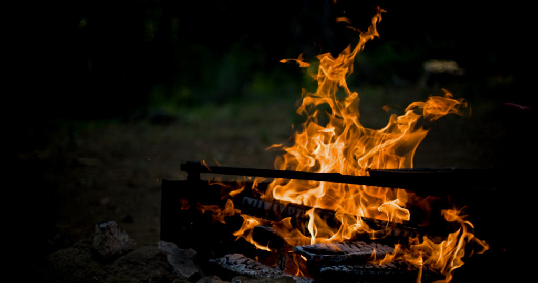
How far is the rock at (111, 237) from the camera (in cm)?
261.9
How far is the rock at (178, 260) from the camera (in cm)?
267.4
